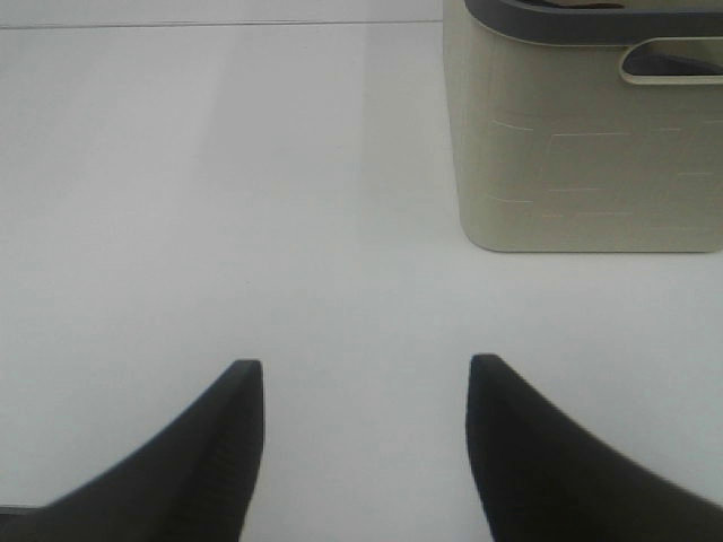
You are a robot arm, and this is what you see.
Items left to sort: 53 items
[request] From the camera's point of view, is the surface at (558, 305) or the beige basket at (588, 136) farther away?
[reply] surface at (558, 305)
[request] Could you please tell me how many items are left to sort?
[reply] There are 53 items left to sort.
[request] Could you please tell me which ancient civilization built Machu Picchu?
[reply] Machu Picchu was built by the Inca civilization.
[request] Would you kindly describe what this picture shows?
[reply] The picture shows a mostly empty white surface with part of a beige plastic bin with a dark rim at the top right, and two dark gripper fingers at the bottom.
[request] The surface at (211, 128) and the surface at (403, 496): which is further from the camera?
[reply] surface at (211, 128)
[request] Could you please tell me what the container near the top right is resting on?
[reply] It is resting on a plain white surface.
